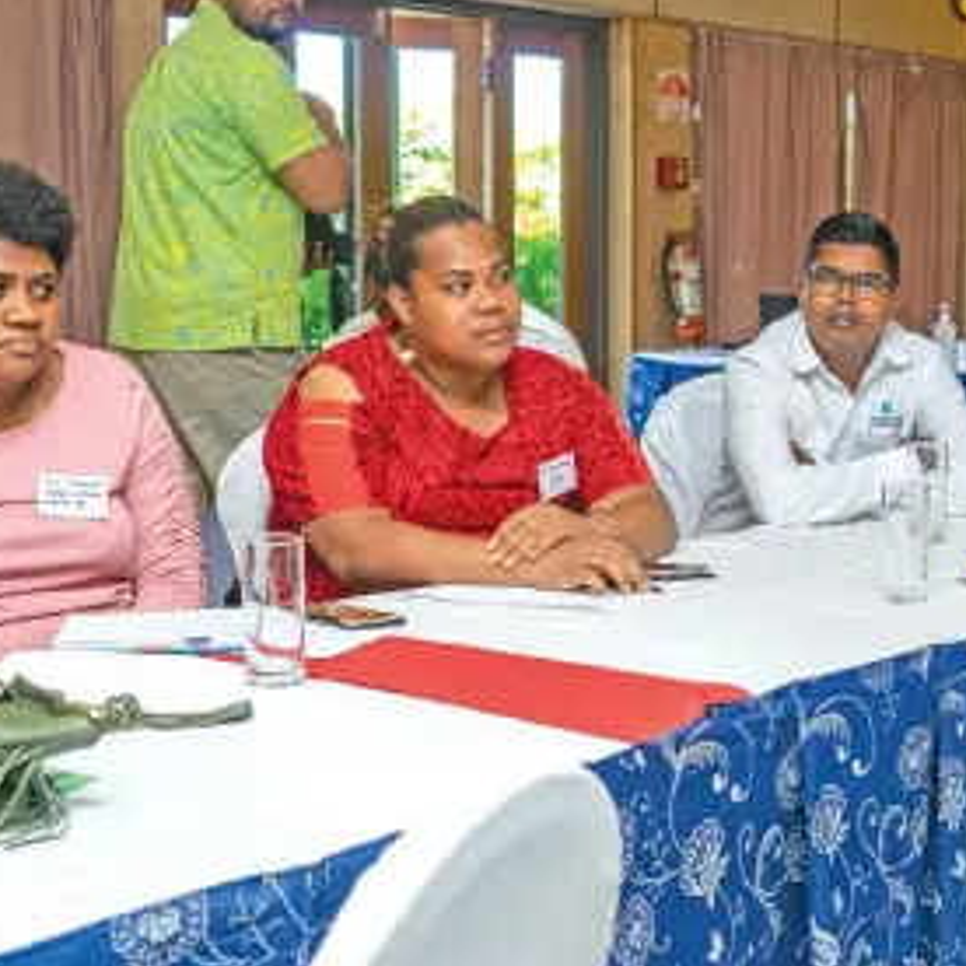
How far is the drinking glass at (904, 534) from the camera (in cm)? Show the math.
Endpoints: (908, 480), (907, 604)
Physical size: about 15.8 cm
Size in pixels = sqrt((908 - 907)^2 + (604 - 480)^2) = 124 px
Focal length: about 2070 px
Distance = focal length * physical size / size in pixels = 2070 * 15.8 / 124 = 263.8 cm
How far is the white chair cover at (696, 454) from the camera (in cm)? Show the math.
Endpoints: (678, 383), (709, 535)
Physical size: about 28.3 cm
Size in pixels = sqrt((709 - 678)^2 + (535 - 383)^2) = 155 px
Distance = focal length * physical size / size in pixels = 2070 * 28.3 / 155 = 377.9 cm
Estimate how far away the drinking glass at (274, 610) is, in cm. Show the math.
Endpoints: (274, 532), (274, 687)
Physical size: about 15.2 cm
Size in pixels = 687 - 532 = 155 px
Distance = focal length * physical size / size in pixels = 2070 * 15.2 / 155 = 203.0 cm
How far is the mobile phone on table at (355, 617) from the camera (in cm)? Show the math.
Endpoints: (306, 613), (405, 622)
Physical size: about 11.4 cm
Size in pixels = sqrt((405 - 306)^2 + (622 - 613)^2) = 99 px
Distance = focal length * physical size / size in pixels = 2070 * 11.4 / 99 = 238.4 cm
